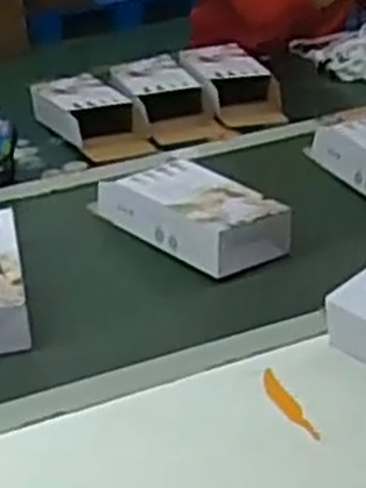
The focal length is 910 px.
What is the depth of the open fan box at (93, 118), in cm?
125.5
